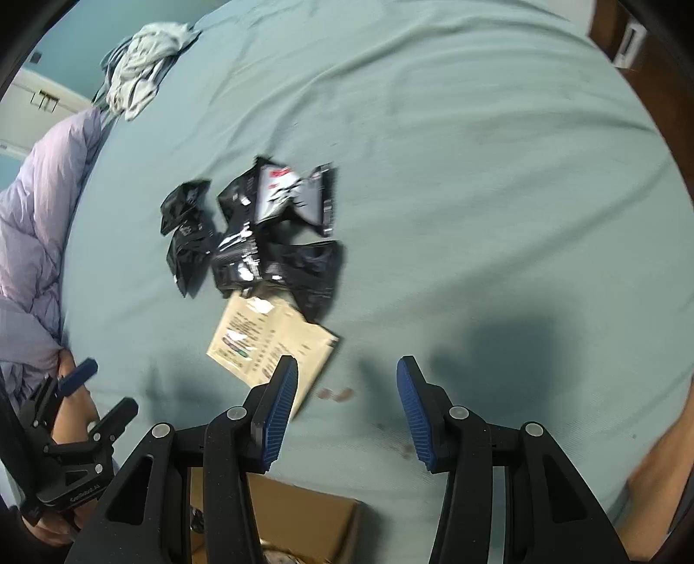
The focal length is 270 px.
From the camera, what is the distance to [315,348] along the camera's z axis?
6.71 inches

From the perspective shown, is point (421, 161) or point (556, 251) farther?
point (421, 161)

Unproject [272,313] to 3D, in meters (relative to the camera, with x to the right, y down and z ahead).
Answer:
(-0.053, 0.020, 0.181)

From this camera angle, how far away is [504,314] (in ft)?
0.474

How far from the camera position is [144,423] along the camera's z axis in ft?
0.725

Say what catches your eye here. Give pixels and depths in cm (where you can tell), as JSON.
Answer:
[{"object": "bare leg", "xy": [659, 485]}, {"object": "black packets", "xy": [260, 242], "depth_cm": 16.6}, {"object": "beige sachet", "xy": [269, 342], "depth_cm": 17.9}, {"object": "box", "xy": [295, 524]}]

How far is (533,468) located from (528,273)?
13.0 cm

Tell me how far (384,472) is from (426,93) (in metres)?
0.291

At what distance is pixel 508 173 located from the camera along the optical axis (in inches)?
6.00

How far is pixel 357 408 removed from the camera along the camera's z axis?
0.162 metres

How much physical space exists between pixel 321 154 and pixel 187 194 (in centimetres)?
13.9

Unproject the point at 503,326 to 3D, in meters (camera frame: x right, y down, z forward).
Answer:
(0.094, 0.025, 0.144)

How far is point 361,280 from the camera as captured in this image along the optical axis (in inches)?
6.76

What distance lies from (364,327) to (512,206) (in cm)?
12.7

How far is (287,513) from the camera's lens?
0.136 meters

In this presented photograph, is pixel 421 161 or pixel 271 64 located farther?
pixel 271 64

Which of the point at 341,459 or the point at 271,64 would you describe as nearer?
the point at 341,459

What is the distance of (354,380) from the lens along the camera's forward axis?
0.541 ft
